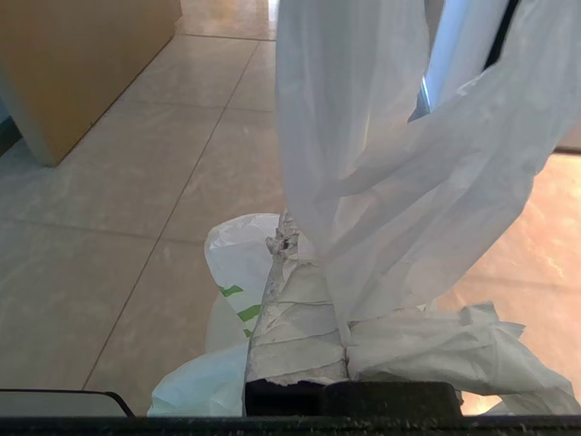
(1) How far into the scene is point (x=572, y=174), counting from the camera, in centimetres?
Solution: 115.9 cm
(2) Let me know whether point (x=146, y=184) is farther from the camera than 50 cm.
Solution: Yep
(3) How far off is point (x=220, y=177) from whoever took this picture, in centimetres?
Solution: 113.3 cm
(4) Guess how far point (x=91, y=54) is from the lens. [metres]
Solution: 1.250 m
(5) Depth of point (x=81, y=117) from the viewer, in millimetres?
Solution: 1231 mm
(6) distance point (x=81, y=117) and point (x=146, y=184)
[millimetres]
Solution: 355 mm
